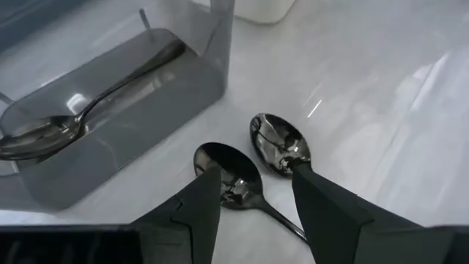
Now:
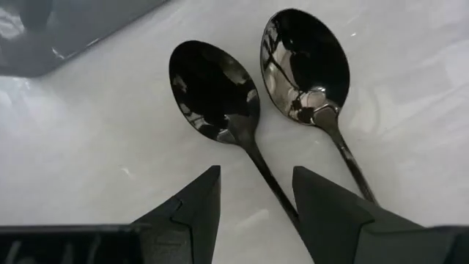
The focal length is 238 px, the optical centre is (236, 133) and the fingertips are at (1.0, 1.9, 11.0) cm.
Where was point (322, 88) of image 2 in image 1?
[296, 148]
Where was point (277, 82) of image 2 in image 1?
[267, 152]
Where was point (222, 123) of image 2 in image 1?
[239, 197]
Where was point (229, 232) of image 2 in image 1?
out of view
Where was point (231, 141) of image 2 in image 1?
[249, 206]
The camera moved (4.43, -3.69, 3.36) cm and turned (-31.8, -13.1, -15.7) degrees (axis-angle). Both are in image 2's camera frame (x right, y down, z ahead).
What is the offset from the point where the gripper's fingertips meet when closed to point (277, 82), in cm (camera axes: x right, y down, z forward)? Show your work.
Match in image 1: (267, 152)
Lens distortion: small
With the camera's turn undone = (267, 152) rotated by (31.8, 13.1, 15.7) degrees = (346, 27)
Disparity in x = 346 − 277 = 69 px
Pixels from centre = 346 − 236 = 110 px
Depth = (focal length × move right − pixels from centre × move ahead) ÷ disparity = (238 × 4.43 − 110 × 3.36) ÷ 69 = (1054.34 − 369.6) ÷ 69 = 684.74 ÷ 69 = 9.9 cm
Right of the camera = (x − centre x) × depth ÷ focal length = (277 − 236) × 9.9 ÷ 238 = 1.7 cm
Down from the camera = (y − centre y) × depth ÷ focal length = (82 − 133) × 9.9 ÷ 238 = -2.1 cm
From the fingertips = (right, down, depth) − fingertips = (1.7, -2.1, 9.9) − (1.0, 1.9, 11.0) = (0.7, -4.0, -1.1) cm
Between the fingers? no
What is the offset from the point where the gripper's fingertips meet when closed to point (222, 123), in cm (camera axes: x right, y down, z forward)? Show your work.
Match in image 1: (239, 197)
Lens distortion: small
With the camera's turn undone = (239, 197) rotated by (31.8, 13.1, 15.7) degrees = (296, 69)
Disparity in x = 296 − 222 = 74 px
Pixels from centre = 296 − 236 = 60 px
Depth = (focal length × move right − pixels from centre × move ahead) ÷ disparity = (238 × 4.43 − 60 × 3.36) ÷ 74 = (1054.34 − 201.6) ÷ 74 = 852.74 ÷ 74 = 11.5 cm
Right of the camera = (x − centre x) × depth ÷ focal length = (222 − 236) × 11.5 ÷ 238 = -0.7 cm
Down from the camera = (y − centre y) × depth ÷ focal length = (123 − 133) × 11.5 ÷ 238 = -0.5 cm
From the fingertips = (right, down, depth) − fingertips = (-0.7, -0.5, 11.5) − (1.0, 1.9, 11.0) = (-1.7, -2.4, 0.5) cm
Between the fingers? no
